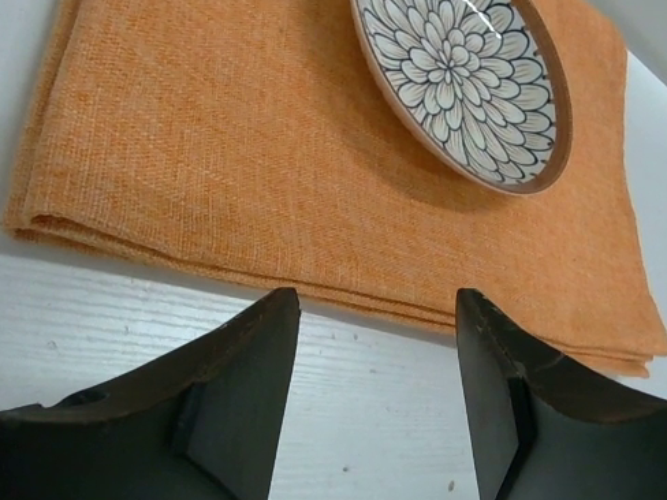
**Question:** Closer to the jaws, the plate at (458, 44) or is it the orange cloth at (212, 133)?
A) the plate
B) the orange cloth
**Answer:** B

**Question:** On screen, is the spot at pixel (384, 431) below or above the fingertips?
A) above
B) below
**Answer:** B

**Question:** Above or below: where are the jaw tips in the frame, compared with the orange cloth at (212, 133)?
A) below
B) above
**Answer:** A

